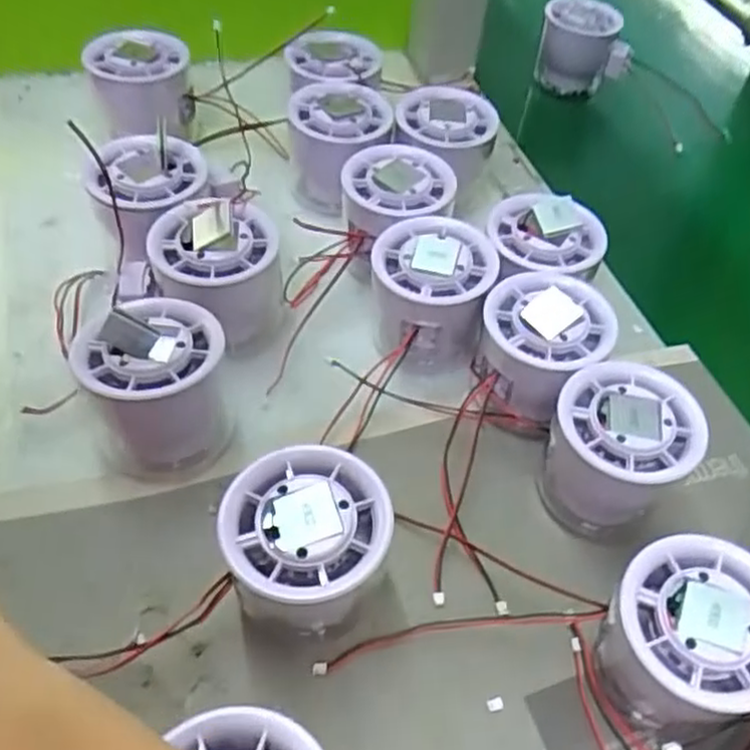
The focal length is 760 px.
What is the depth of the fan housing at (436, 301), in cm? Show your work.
Opposite edges: (434, 216), (434, 372)
Physical size ≈ 7.5 cm
Size in the image = 372 - 216 = 156 px
Distance = focal length · physical size / size in the image = 760 · 7.5 / 156 = 36.5 cm
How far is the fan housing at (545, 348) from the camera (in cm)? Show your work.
Opposite edges: (594, 288), (494, 403)
Physical size ≈ 6.9 cm
Size in the image = √((594 - 494)² + (403 - 288)²) = 152 px
Distance = focal length · physical size / size in the image = 760 · 6.9 / 152 = 34.5 cm
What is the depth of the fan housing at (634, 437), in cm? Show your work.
Opposite edges: (608, 360), (608, 534)
Physical size ≈ 7.3 cm
Size in the image = 534 - 360 = 174 px
Distance = focal length · physical size / size in the image = 760 · 7.3 / 174 = 31.9 cm
